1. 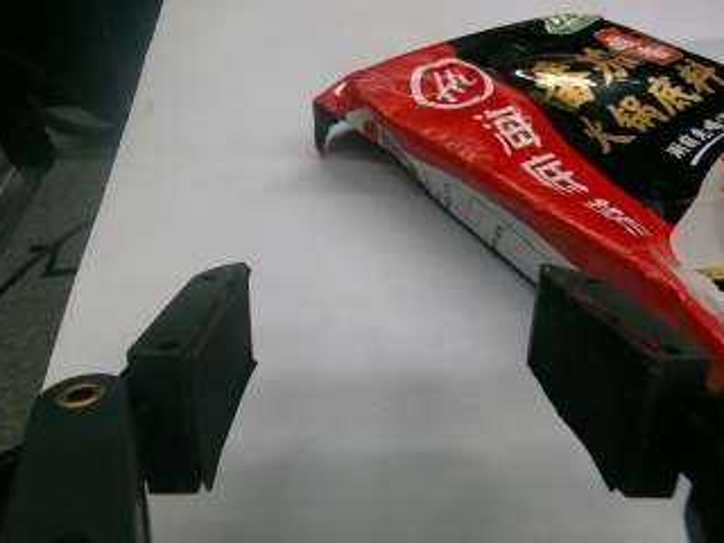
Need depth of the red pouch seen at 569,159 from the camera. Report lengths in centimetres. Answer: 15.5
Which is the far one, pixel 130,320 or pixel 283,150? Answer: pixel 283,150
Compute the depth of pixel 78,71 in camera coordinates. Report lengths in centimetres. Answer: 117.8
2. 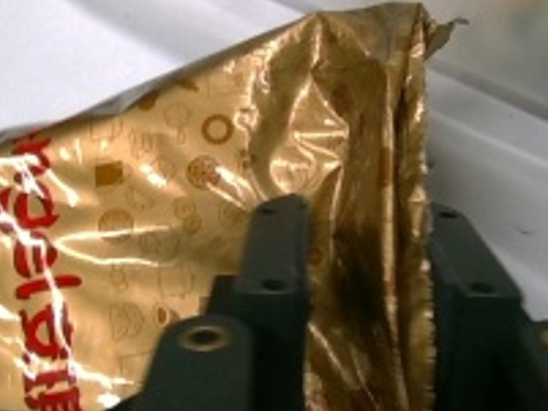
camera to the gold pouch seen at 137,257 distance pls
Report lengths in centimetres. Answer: 10.7
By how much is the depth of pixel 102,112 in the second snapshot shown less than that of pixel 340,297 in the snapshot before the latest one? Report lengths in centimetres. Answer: 3.2
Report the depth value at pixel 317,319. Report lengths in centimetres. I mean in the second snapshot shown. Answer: 8.4
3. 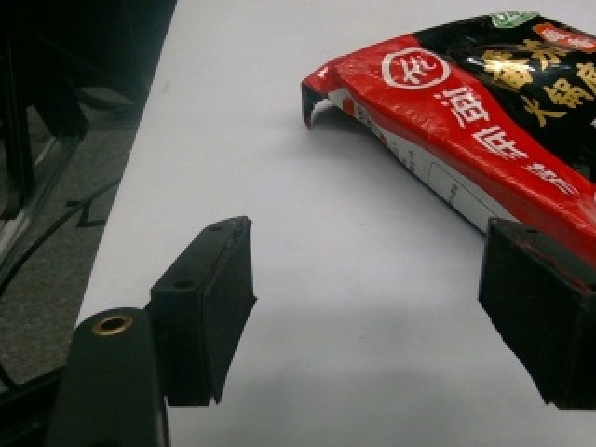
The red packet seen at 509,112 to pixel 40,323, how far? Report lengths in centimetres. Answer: 96.3
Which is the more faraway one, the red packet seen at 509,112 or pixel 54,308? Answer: pixel 54,308
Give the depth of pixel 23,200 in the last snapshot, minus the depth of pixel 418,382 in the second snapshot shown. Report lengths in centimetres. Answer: 99.9
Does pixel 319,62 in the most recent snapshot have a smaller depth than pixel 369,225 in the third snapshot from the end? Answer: no
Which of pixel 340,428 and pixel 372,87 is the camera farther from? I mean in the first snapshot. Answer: pixel 372,87
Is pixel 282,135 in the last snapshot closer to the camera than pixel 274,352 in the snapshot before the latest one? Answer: no
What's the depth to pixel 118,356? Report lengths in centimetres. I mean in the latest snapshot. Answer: 6.0
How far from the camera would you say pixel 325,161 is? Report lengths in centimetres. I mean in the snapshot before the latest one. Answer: 8.9
